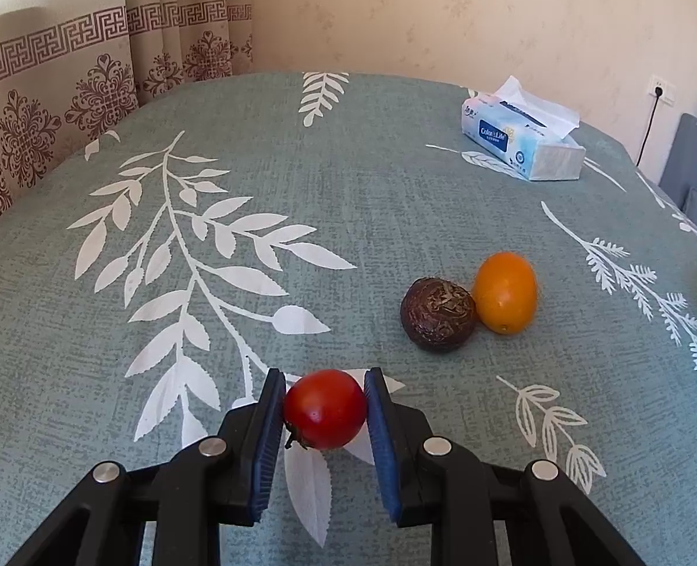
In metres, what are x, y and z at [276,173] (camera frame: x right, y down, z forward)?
(-0.057, -0.089, 0.277)

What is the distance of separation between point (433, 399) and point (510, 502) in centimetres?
8.7

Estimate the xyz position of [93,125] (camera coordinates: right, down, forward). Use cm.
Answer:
(-36.0, -22.9, 38.2)

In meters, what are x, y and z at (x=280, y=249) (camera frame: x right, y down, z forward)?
(-0.041, -0.020, 0.213)

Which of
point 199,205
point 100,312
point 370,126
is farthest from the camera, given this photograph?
point 370,126

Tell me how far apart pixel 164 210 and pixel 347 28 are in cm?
96.4

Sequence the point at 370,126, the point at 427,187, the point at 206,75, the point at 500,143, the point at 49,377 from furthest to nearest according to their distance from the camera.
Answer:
the point at 206,75 > the point at 370,126 > the point at 500,143 > the point at 427,187 > the point at 49,377

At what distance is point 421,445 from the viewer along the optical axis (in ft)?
0.261

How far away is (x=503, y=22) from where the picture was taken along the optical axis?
2.692 ft

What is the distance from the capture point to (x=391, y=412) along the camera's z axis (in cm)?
9.5

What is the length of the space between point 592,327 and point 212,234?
25.0 centimetres

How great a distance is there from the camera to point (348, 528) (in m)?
0.107

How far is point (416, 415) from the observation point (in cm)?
9.6

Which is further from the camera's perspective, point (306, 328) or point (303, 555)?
point (306, 328)

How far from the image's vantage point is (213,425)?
0.429ft

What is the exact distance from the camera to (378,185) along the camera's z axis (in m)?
0.272

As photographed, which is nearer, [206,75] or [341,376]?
[341,376]

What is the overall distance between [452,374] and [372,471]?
6.0 cm

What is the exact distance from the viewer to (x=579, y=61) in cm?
86.0

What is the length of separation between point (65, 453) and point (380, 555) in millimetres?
135

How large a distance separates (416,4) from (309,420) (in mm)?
1142

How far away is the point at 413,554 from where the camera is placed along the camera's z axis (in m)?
0.100

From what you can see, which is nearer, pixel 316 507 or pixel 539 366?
pixel 316 507
